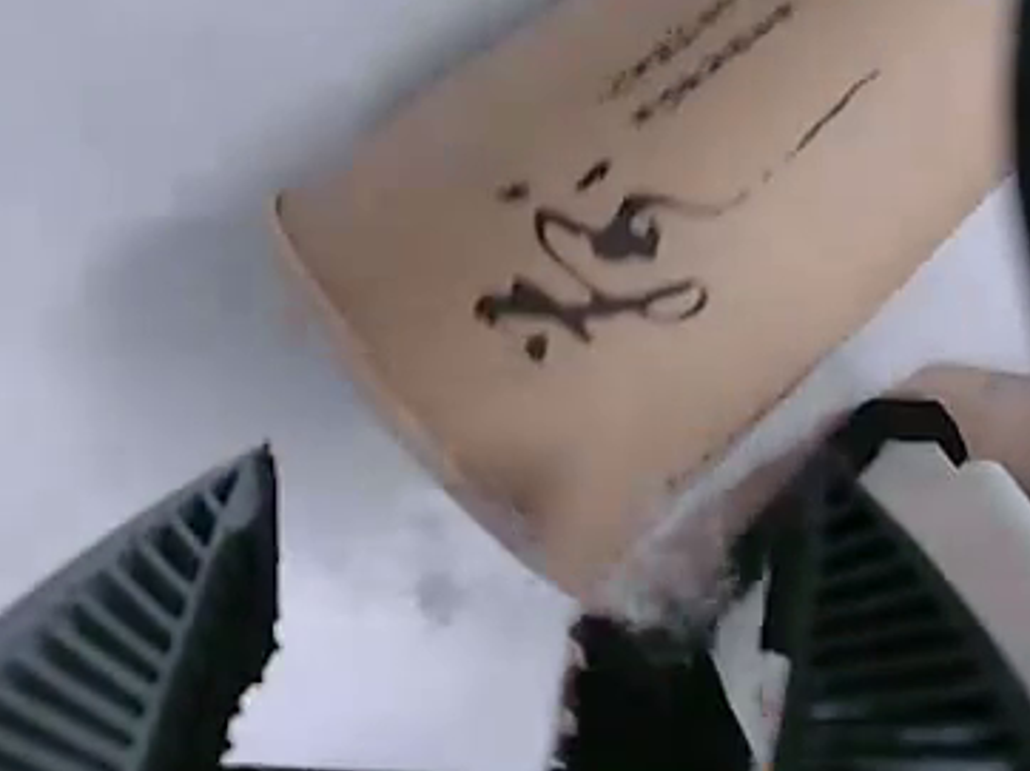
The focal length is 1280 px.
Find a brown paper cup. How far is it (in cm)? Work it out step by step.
Pixel: (627, 220)
Edge pixels: (521, 32), (830, 347)
Size in pixels = sqrt((830 - 521)**2 + (347 - 32)**2) = 441 px
Real size ~ 5.6 cm
Depth = focal length * real size / size in pixels = 1280 * 5.6 / 441 = 16.3 cm
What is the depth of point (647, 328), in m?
0.150
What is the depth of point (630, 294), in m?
0.150
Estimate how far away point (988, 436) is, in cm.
22.8
